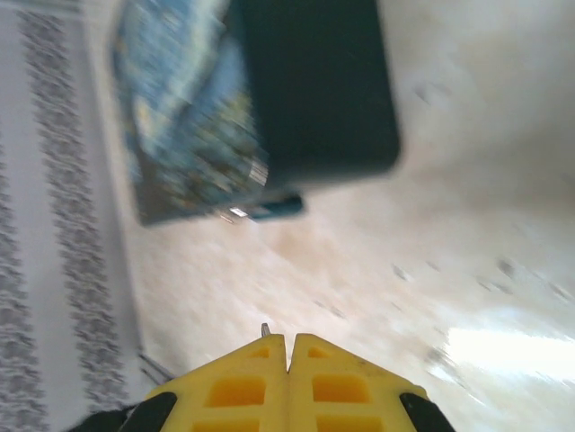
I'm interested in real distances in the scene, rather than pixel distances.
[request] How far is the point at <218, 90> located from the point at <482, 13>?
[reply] 93mm
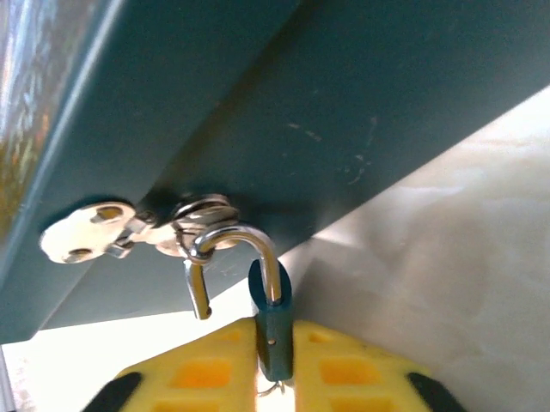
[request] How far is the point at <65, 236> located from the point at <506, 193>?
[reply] 88mm
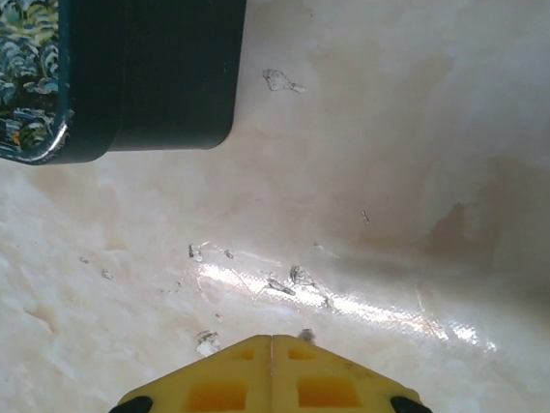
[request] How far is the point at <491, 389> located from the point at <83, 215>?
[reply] 184mm
